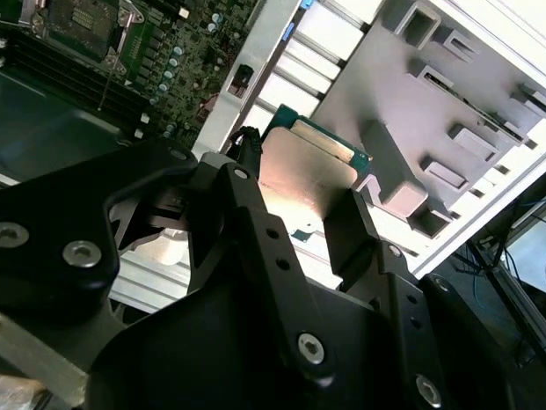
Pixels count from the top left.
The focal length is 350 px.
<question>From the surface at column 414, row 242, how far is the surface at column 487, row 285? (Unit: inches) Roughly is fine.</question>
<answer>57 in.</answer>
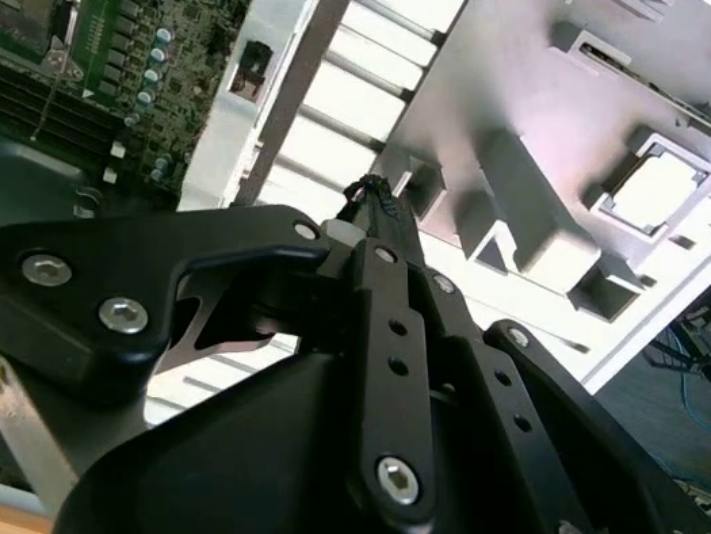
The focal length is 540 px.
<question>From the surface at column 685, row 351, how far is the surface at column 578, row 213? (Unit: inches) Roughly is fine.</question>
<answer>38 in.</answer>
